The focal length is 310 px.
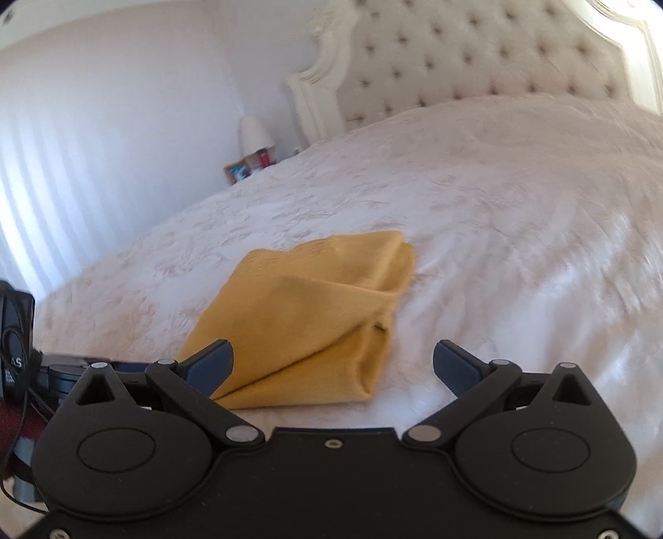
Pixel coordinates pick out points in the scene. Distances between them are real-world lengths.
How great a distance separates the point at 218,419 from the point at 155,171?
1.733m

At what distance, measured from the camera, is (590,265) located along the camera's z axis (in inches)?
7.97

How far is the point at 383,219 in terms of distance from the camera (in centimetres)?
43.9

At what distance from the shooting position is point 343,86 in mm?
1251

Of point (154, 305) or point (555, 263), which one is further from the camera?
point (154, 305)

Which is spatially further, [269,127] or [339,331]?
[269,127]

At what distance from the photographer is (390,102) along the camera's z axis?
3.820ft

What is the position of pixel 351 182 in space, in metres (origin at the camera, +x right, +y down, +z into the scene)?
(0.032, -0.210, 0.682)

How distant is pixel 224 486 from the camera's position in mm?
41

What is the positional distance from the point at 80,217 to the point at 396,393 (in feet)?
5.322

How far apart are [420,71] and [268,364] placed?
49.07 inches

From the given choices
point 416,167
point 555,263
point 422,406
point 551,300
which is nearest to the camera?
point 422,406

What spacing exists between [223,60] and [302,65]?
677 millimetres

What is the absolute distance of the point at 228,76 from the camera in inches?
63.74

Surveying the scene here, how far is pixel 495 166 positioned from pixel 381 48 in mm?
935

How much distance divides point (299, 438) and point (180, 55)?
2.087 m

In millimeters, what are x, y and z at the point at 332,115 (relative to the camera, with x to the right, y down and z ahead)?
(-20, -779, 1375)

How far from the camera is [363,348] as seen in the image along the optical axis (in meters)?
0.204

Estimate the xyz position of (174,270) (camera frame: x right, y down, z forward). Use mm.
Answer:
(-298, -8, 514)

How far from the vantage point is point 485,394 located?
7.0cm

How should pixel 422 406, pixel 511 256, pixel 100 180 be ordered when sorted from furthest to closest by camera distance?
pixel 100 180
pixel 511 256
pixel 422 406

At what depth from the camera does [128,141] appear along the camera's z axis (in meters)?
1.237

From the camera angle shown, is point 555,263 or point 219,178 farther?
point 219,178
